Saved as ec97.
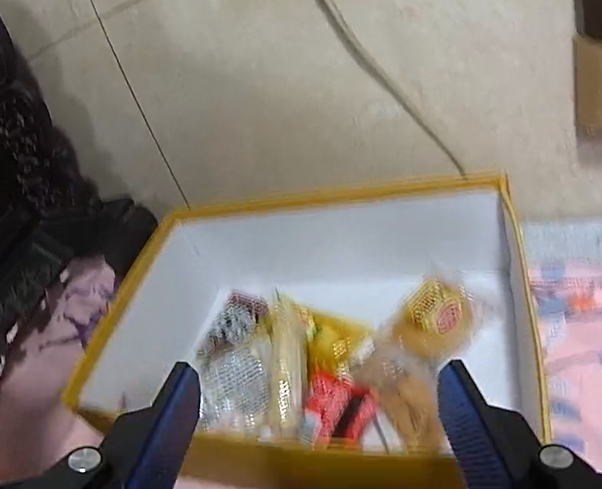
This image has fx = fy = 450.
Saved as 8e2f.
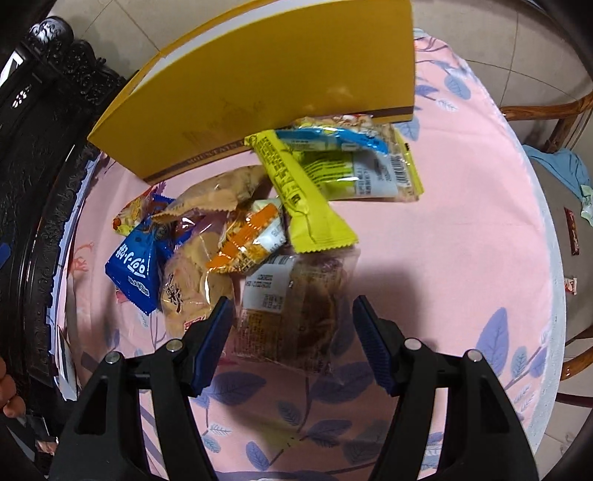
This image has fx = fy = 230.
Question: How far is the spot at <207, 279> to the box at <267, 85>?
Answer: 14.5 centimeters.

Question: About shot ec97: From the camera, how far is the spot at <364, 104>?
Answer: 42.5 centimeters.

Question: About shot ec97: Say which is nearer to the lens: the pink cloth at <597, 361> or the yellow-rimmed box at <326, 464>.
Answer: The yellow-rimmed box.

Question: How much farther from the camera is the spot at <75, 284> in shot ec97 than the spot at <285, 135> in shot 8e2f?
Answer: 47.2 centimeters.

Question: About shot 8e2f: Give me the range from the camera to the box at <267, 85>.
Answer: 14.0 centimeters.

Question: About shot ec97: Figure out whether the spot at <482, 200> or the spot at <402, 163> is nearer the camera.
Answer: The spot at <482, 200>.

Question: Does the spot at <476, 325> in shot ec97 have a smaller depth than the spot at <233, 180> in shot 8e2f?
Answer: No.

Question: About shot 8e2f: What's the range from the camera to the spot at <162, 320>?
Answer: 18.1 centimeters.

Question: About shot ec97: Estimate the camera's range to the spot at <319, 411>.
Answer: 32.0 centimeters.

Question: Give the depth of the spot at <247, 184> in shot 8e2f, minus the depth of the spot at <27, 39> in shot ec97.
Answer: -31.8 centimeters.

